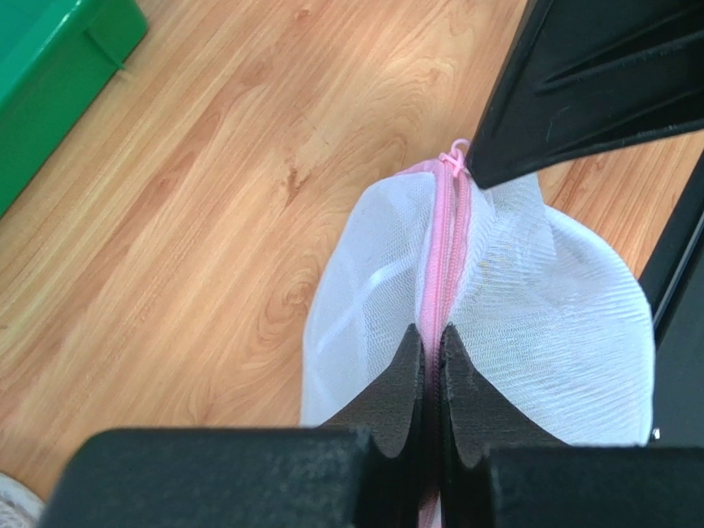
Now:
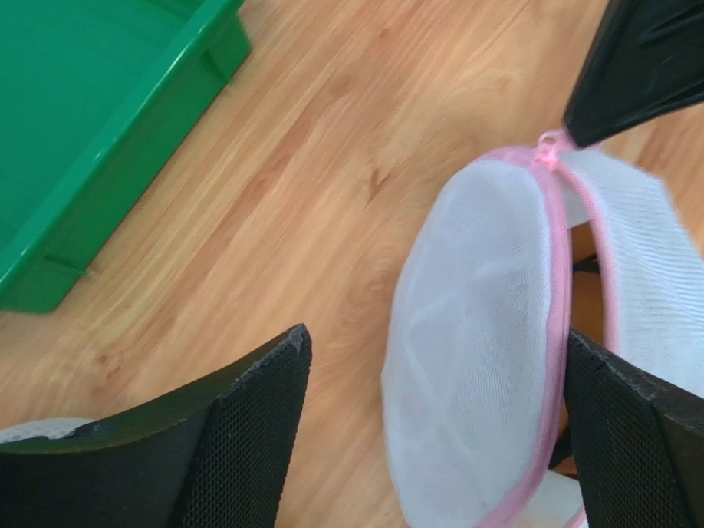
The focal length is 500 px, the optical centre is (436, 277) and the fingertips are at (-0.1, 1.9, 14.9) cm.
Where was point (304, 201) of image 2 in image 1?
[213, 204]
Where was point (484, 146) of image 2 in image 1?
[413, 144]
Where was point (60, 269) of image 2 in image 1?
out of view
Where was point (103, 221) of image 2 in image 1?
out of view
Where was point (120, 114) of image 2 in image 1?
out of view
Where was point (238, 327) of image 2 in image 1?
[139, 348]
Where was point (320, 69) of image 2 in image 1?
[231, 54]
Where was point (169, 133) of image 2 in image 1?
[48, 124]
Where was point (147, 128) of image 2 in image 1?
[17, 119]
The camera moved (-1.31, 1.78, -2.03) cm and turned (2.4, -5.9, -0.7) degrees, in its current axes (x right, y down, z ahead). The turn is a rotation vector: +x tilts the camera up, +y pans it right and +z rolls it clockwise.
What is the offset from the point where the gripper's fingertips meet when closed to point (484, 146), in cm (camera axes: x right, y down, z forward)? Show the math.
Same point in image 1: (413, 144)
Lens distortion: small
Without the rotation = (413, 144) rotated by (-2.4, 5.9, 0.7) degrees = (466, 166)
Parallax in y = 166 - 146 = 20 px
Pixels from centre = 166 - 277 = -111 px
Depth = (focal length × move down - pixels from centre × move ahead) / parallax = (500 × 1.78 - (-111) × (-2.03)) / 20 = (890 - 225.33) / 20 = 664.67 / 20 = 33.2 cm
Right of the camera = (x - centre x) × depth / focal length = (484 - 436) × 33.2 / 500 = 3.2 cm
Down from the camera = (y - centre y) × depth / focal length = (146 - 277) × 33.2 / 500 = -8.7 cm
From the fingertips = (right, down, depth) - fingertips = (3.2, -8.7, 33.2) - (-0.1, 1.9, 14.9) = (3.3, -10.6, 18.3) cm
Between the fingers? no
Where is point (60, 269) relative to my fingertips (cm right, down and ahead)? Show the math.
Same point in image 1: out of view, so can't triangulate
Depth by eye ≈ 27.9 cm
Right of the camera ≈ -21.3 cm
Down from the camera ≈ -0.4 cm
From the fingertips = (right, down, depth) - fingertips = (-21.3, -0.4, 27.9) - (-0.1, 1.9, 14.9) = (-21.2, -2.3, 13.0) cm
Between the fingers? no
